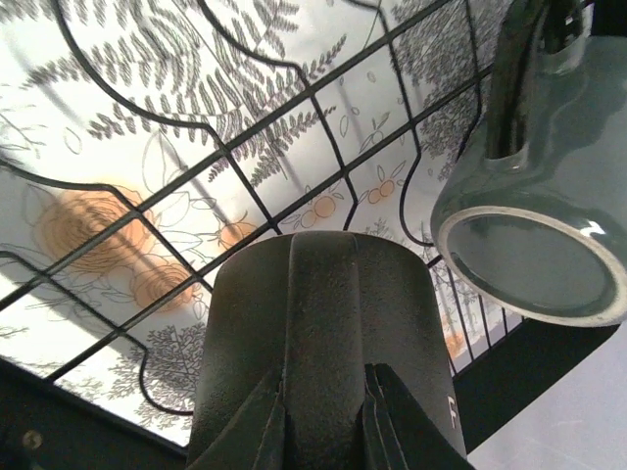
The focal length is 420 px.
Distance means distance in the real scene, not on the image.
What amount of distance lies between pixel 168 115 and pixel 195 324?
4.13 inches

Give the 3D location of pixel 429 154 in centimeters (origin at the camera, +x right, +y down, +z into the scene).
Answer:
(6.2, -4.3, 22.3)

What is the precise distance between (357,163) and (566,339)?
24.3cm

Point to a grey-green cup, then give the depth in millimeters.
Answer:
(582,187), 130 millimeters

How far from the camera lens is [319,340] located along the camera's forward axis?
8.4 centimetres

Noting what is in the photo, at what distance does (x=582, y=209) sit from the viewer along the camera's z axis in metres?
0.129

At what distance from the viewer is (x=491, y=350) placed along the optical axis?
0.339 m

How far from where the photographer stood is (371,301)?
0.110 meters

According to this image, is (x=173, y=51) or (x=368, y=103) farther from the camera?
(x=368, y=103)

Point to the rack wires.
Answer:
(307, 95)

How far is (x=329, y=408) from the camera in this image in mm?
77

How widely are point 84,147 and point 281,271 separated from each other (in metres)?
0.086

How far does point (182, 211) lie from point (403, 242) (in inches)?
5.25

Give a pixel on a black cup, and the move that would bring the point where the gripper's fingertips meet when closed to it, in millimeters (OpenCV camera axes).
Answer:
[317, 313], offset (-3, -19, -9)

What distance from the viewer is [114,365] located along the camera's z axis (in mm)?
199

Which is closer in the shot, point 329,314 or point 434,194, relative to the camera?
point 329,314

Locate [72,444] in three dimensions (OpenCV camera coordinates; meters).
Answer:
(-0.086, 0.075, 0.150)

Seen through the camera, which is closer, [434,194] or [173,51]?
[173,51]

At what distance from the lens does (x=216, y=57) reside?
149 mm

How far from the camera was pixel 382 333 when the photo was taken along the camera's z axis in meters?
0.108
